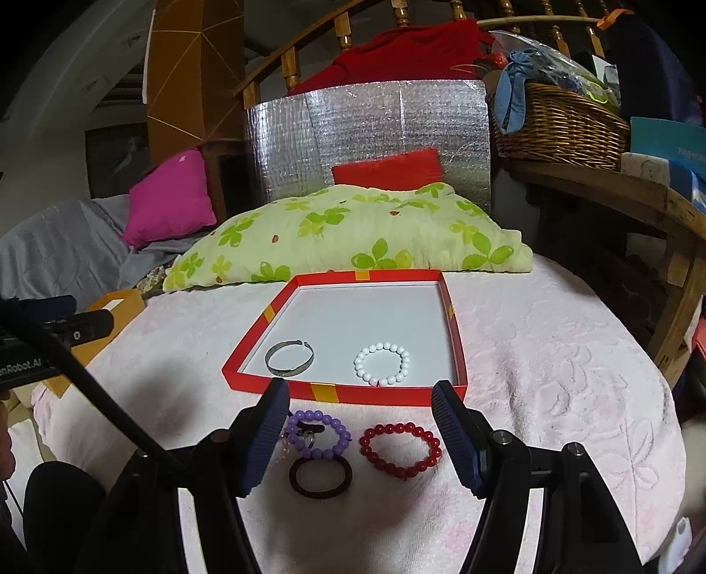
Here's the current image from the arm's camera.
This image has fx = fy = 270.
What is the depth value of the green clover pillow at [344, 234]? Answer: 52.2 cm
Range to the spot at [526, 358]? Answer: 28.7 cm
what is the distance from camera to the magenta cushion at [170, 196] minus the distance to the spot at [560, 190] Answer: 23.4 cm
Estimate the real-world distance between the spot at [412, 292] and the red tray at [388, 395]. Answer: 23.0 cm
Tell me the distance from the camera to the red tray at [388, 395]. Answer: 24.7 cm
